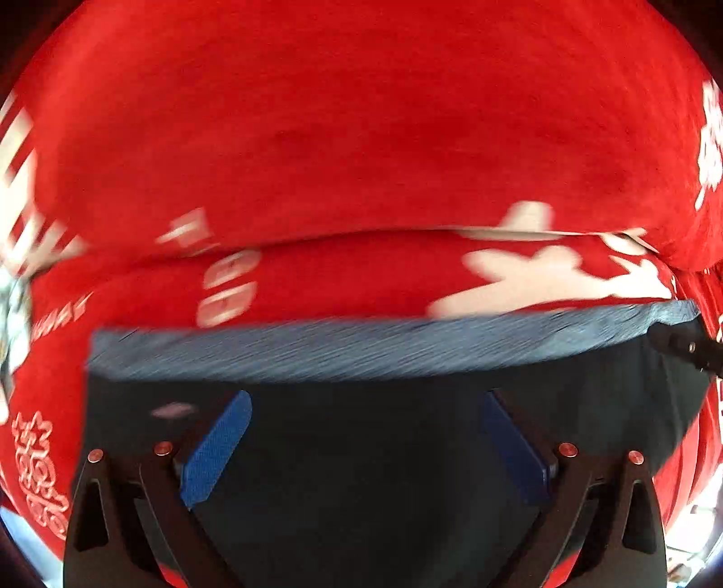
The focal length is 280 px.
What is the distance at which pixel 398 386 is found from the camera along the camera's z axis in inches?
7.53

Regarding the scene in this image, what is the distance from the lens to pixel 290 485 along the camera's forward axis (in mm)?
166

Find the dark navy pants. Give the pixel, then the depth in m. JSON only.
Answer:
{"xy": [362, 452], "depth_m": 0.176}

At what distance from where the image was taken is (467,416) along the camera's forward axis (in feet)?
0.598

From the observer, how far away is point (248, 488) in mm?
164

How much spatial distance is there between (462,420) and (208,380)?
0.655 ft

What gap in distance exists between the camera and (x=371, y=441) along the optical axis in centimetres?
17.8

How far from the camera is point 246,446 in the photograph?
176 mm

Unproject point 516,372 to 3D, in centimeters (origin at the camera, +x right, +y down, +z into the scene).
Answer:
(12.3, 5.2, 19.2)

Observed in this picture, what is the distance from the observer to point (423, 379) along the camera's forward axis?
19.2 cm

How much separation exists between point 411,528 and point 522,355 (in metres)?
0.158

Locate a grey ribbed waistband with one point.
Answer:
[362, 351]

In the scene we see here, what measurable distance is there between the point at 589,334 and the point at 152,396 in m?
0.413

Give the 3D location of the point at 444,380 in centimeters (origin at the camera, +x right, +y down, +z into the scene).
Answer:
(6.0, 5.4, 19.2)

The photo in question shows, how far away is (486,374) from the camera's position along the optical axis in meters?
0.192

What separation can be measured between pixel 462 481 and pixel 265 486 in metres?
0.145
